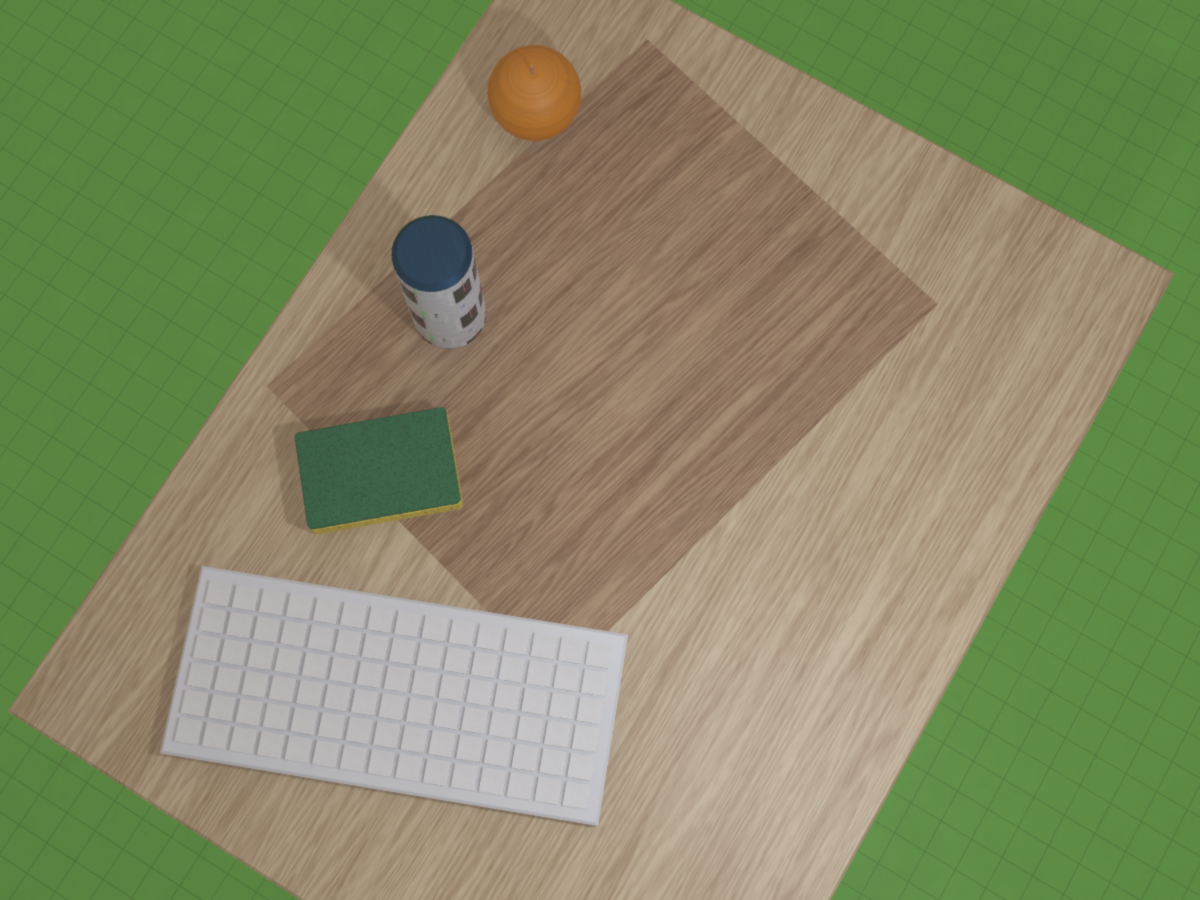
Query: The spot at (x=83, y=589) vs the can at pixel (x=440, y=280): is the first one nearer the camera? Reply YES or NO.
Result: NO.
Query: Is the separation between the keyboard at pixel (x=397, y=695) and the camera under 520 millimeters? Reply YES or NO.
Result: NO.
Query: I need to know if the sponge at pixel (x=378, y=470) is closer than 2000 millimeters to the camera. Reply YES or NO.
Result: YES.
